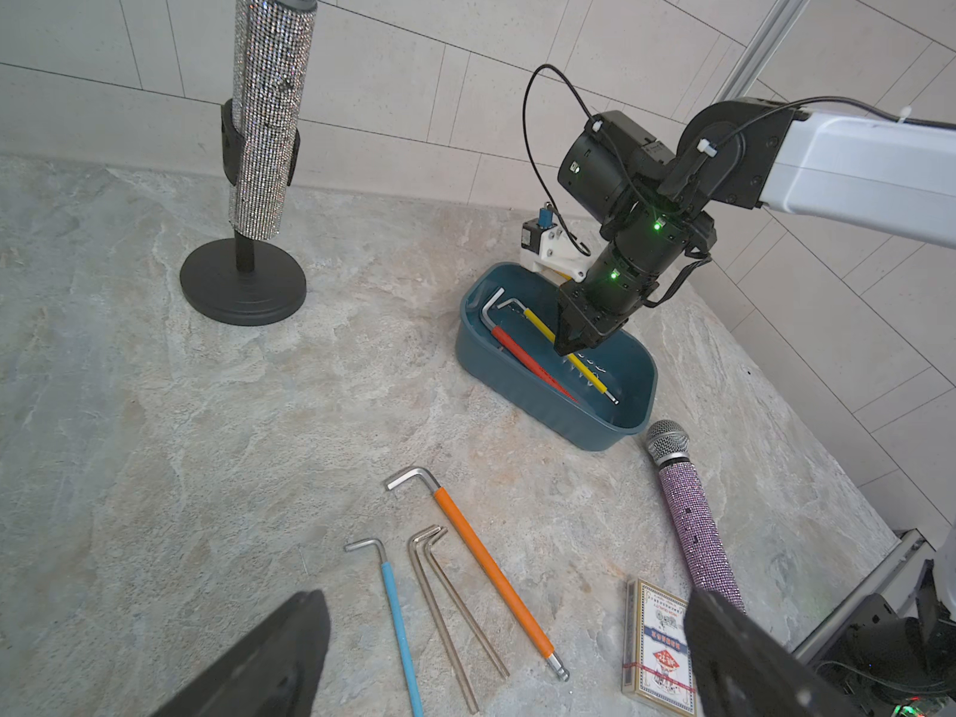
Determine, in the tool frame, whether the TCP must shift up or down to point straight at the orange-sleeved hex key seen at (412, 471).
down
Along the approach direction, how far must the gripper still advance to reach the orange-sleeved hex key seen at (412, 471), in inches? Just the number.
8.5
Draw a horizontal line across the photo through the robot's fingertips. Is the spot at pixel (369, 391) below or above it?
above
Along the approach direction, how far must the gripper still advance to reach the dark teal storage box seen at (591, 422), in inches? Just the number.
11.1
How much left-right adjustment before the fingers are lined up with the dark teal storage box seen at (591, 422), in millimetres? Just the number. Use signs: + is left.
-82
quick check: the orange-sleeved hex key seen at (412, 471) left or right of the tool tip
left
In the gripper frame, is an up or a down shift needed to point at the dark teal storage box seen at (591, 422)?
down
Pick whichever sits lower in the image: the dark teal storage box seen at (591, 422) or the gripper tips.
the gripper tips
